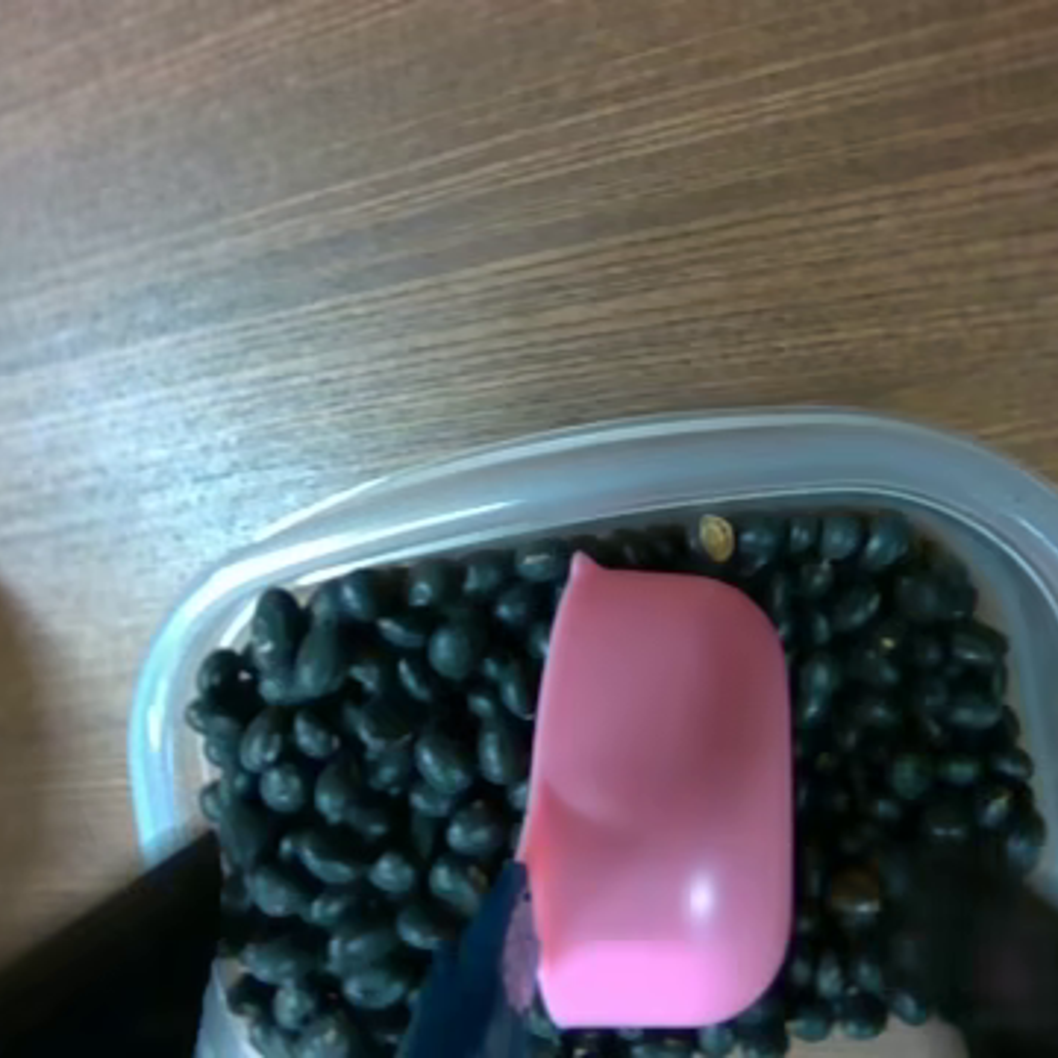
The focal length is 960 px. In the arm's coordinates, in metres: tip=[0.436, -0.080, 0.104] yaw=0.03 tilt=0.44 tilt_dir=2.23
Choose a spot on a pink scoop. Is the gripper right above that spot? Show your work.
Pink scoop: at (659, 821)
Where the gripper would land: (654, 769)
Gap right in the picture ≈ 0.001 m
Gap up in the picture ≈ -0.007 m
Picture right, in the arm's axes = (cos(yaw), sin(yaw)) = (cos(0.03), sin(0.03)) = (1.000, 0.030)
Picture up, in the arm's axes = (-sin(yaw), cos(yaw)) = (-0.030, 1.000)
Move = gap right × picture right + gap up × picture up = 0.001 × (1.000, 0.030) + (-0.007) × (-0.030, 1.000) = (0.001, -0.007) m
Goal = tip + move = (0.436, -0.080) + (0.001, -0.007) = (0.437, -0.087) m
Distance to move = √(0.001² + (-0.007)²) = 0.007 m
Lined up (within 0.02 m)? 0.007 < 0.02, so yes
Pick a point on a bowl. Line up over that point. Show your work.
Bowl: at (659, 468)
Where the gripper would land: (654, 769)
Gap right in the picture ≈ -0.002 m
Gap up in the picture ≈ 0.040 m
Picture right, in the arm's axes = (cos(yaw), sin(yaw)) = (cos(0.03), sin(0.03)) = (1.000, 0.030)
Picture up, in the arm's axes = (-sin(yaw), cos(yaw)) = (-0.030, 1.000)
Move = gap right × picture right + gap up × picture up = -0.002 × (1.000, 0.030) + 0.040 × (-0.030, 1.000) = (-0.003, 0.040) m
Goal = tip + move = (0.436, -0.080) + (-0.003, 0.040) = (0.433, -0.040) m
Distance to move = √((-0.003)² + 0.040²) = 0.040 m
Lined up to begin with (within 0.02 m)? 0.040 ≥ 0.02, so no
